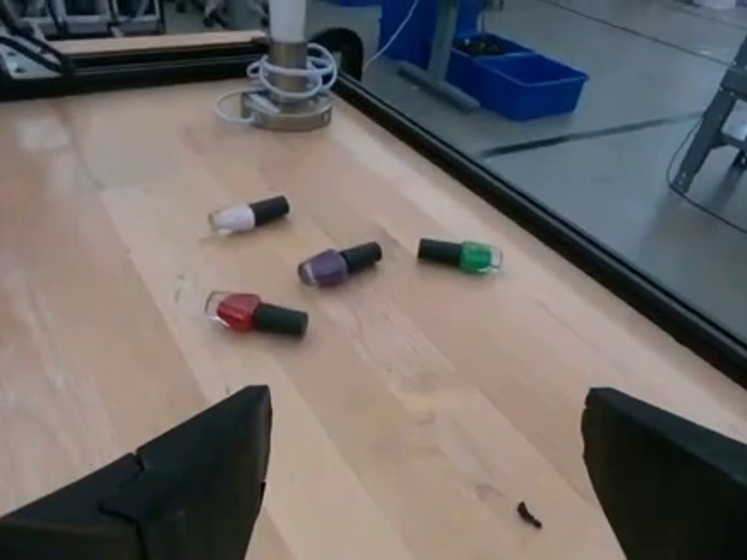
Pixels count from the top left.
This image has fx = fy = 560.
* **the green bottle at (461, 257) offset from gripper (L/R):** 5.6 cm right
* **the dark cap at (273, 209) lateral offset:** 8.6 cm left
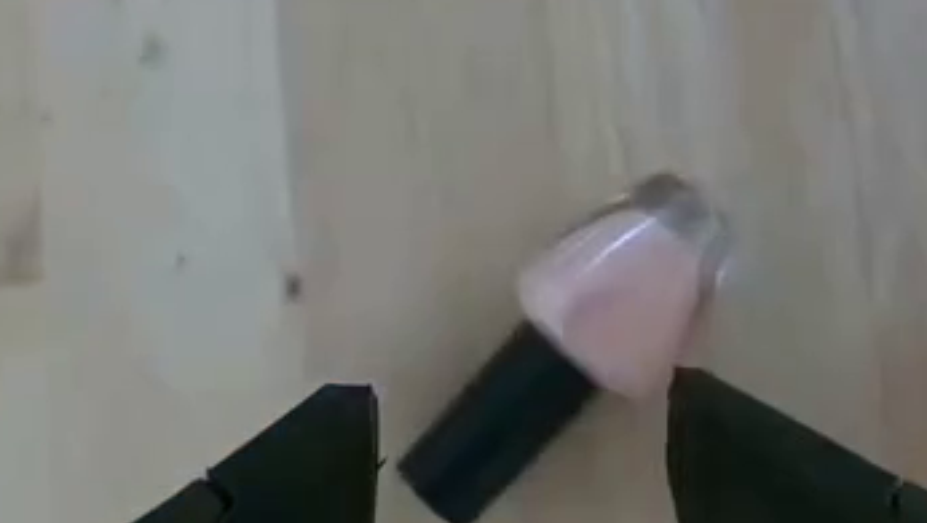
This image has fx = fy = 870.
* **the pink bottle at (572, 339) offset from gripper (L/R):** 0.9 cm right
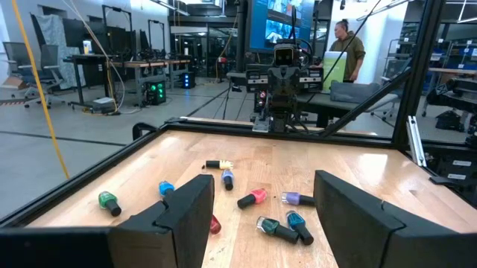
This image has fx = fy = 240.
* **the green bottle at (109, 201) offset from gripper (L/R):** 21.9 cm left
